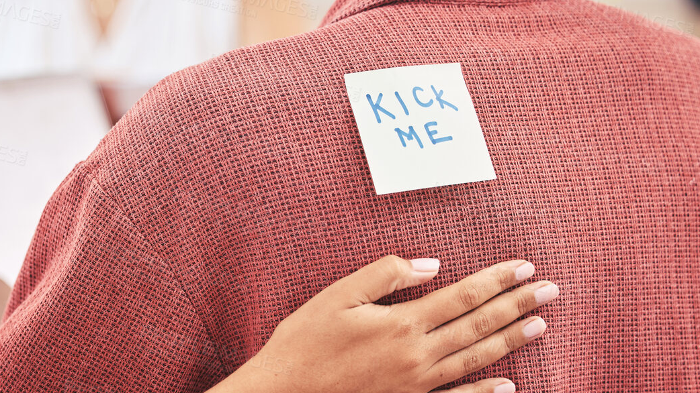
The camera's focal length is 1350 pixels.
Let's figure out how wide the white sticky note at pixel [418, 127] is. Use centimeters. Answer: 8cm
